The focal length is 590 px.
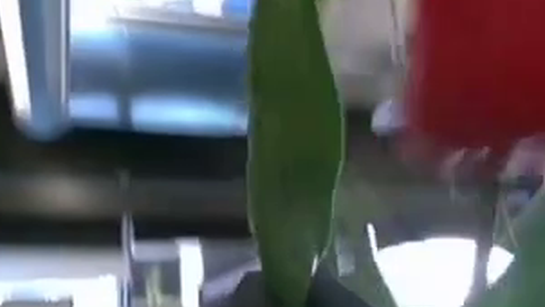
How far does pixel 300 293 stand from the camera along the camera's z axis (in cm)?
9.2

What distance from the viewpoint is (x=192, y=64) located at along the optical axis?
2.457 meters

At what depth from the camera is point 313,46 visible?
100 mm

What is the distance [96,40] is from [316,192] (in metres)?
2.322

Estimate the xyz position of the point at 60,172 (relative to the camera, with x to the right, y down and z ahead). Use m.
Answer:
(-1.031, 0.092, 2.797)

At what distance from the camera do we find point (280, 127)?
99mm

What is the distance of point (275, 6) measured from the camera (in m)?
0.100

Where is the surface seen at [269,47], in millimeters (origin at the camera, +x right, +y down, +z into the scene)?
(-1, -17, 99)

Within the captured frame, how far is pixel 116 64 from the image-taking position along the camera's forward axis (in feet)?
7.837

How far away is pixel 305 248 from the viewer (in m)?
0.097

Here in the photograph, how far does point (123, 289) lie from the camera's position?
2.820 m

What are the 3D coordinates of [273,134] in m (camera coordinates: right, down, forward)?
(0.000, -0.003, 0.099)

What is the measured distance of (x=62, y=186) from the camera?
2790 millimetres
